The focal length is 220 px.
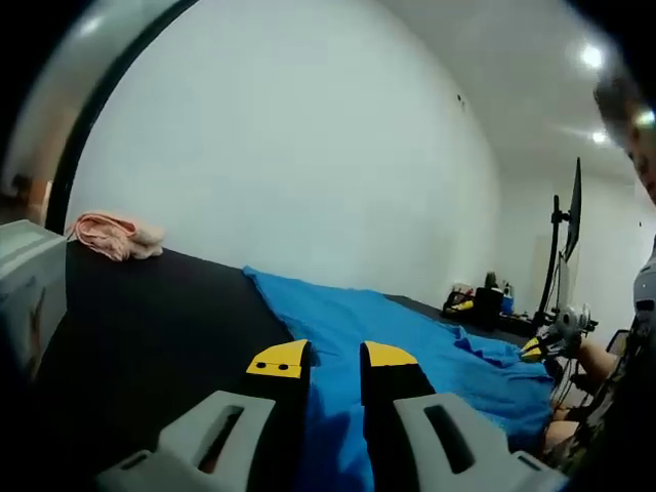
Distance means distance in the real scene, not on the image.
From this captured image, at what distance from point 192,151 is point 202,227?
0.677 ft

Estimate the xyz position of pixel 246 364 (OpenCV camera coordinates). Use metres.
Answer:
(-0.074, 0.101, 0.158)

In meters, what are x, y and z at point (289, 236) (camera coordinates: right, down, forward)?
(-0.122, -0.032, 0.617)

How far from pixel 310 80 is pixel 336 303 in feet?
2.277

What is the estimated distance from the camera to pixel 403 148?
2.640 feet

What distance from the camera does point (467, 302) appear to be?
2.284ft

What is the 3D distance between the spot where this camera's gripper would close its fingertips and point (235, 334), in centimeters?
13.4

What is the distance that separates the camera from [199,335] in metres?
0.169

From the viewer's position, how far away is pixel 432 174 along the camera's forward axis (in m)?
0.918

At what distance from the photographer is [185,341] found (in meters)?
0.146

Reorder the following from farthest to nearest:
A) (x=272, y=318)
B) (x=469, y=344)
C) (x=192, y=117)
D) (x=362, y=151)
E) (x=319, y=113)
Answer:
(x=362, y=151) > (x=319, y=113) > (x=192, y=117) > (x=469, y=344) > (x=272, y=318)

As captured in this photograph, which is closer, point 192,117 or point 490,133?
point 192,117

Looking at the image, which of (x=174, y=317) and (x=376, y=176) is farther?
(x=376, y=176)

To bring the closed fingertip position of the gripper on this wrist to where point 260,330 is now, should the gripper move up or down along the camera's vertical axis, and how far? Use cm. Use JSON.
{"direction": "down", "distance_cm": 5.0}

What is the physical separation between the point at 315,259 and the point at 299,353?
577 millimetres

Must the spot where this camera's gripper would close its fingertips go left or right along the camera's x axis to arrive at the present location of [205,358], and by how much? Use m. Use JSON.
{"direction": "left", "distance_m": 0.101}

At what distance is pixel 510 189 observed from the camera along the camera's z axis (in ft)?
5.503

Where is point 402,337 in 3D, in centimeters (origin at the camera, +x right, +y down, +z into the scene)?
(12.4, 16.0, 34.6)

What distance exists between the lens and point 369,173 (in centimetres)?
73.0

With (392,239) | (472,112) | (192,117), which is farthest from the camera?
(472,112)

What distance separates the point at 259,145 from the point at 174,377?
0.579 metres

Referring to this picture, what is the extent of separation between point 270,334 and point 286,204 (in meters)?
0.432

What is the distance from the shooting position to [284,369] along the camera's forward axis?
0.079 m

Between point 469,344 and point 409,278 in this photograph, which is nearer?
point 469,344

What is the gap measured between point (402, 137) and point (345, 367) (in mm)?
882

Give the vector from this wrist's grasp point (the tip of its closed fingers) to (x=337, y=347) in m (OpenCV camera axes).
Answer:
(0.010, 0.072, 0.120)

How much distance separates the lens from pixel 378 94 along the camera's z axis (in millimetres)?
711
